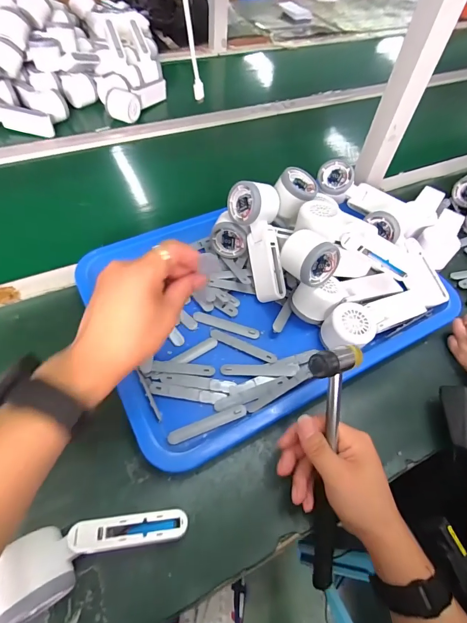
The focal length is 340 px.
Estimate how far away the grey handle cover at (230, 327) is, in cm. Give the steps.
Edge pixels: (193, 315), (259, 335)
Real size across the line of sight ≈ 9.4 cm
Size in the image = √((259 − 193)² + (335 − 315)²) = 69 px
Distance from the camera = focal length × real size ÷ size in the image = 340 × 9.4 ÷ 69 = 46.3 cm
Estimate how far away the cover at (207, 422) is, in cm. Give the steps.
Edge pixels: (167, 441), (245, 409)
Real size across the line of sight ≈ 9.7 cm
Size in the image = √((245 − 167)² + (441 − 409)²) = 84 px
Distance from the camera = focal length × real size ÷ size in the image = 340 × 9.7 ÷ 84 = 39.3 cm
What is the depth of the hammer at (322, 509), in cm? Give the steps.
Edge pixels: (346, 347), (314, 587)
Real size across the line of sight ≈ 23.9 cm
Size in the image = √((346 − 314)² + (587 − 347)²) = 242 px
Distance from the camera = focal length × real size ÷ size in the image = 340 × 23.9 ÷ 242 = 33.6 cm
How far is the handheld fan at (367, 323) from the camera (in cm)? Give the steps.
Edge pixels: (320, 331), (426, 312)
Real size across the line of sight ≈ 14.7 cm
Size in the image = √((426 − 320)² + (331 − 312)²) = 108 px
Distance from the camera = focal length × real size ÷ size in the image = 340 × 14.7 ÷ 108 = 46.3 cm
